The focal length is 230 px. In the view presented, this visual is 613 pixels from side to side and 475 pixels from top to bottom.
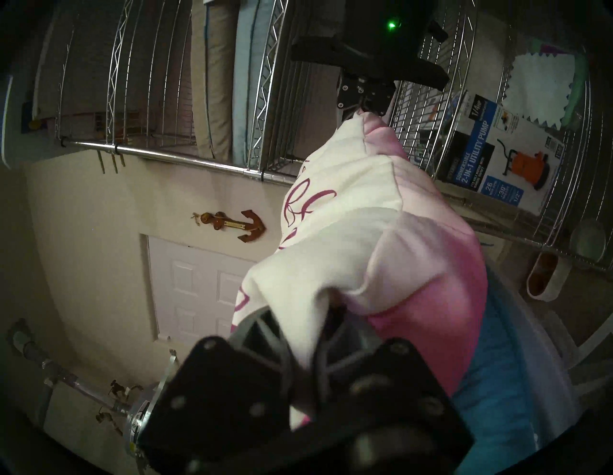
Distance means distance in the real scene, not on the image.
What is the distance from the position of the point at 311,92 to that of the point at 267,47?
0.586 metres

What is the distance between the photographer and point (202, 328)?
1453 mm

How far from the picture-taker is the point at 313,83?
0.909 metres

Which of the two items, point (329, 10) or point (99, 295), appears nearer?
point (329, 10)

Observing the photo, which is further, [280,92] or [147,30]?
[147,30]

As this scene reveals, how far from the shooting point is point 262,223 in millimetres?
1095

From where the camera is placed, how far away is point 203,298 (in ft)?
4.446

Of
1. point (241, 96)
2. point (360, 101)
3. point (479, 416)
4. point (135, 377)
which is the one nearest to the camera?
point (479, 416)

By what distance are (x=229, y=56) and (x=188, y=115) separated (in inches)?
21.51

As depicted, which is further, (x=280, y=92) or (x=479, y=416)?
(x=280, y=92)

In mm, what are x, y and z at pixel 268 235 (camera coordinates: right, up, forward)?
(-172, -1, 1122)

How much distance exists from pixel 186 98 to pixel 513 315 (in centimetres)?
115.8

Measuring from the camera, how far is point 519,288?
1022mm

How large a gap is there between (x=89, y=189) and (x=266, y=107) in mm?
1317

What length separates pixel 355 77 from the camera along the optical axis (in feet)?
0.641

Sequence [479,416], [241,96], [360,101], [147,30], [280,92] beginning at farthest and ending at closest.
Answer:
[147,30]
[280,92]
[241,96]
[360,101]
[479,416]

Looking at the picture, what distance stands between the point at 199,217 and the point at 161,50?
73.9 centimetres

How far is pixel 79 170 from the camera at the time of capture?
107.2cm

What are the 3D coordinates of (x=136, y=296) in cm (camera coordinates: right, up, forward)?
(-108.9, -39.7, 138.3)

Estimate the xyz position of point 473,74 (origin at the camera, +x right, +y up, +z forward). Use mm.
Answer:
(662, 634, 760)

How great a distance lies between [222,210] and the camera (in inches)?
43.05

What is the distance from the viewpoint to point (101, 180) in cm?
108.5

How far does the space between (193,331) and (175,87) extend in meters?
1.408
